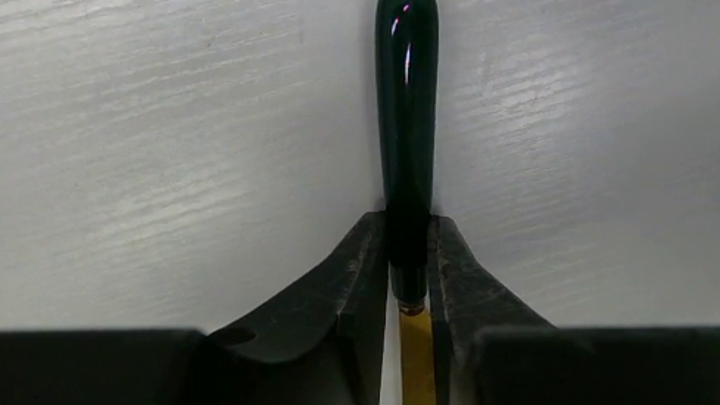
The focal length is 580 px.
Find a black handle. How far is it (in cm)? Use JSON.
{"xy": [405, 22], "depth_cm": 12.4}
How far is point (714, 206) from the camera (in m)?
0.16
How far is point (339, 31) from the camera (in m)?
0.13
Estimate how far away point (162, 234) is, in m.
0.15
